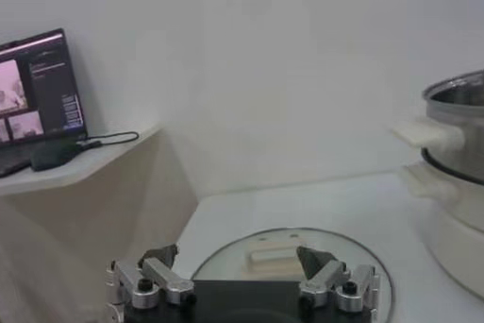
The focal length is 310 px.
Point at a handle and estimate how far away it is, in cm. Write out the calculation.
Position in the image: (421, 131)
Opposite edges: (392, 129), (463, 137)
Apparent size = sqrt((463 - 392)**2 + (137 - 129)**2) = 71 px
True size ~ 7.2 cm
Depth = focal length * true size / apparent size = 310 * 7.2 / 71 = 31.4 cm
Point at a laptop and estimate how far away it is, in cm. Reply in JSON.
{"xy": [14, 78], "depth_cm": 77.1}
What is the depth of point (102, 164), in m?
0.517
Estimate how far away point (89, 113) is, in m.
0.799
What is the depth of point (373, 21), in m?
0.612
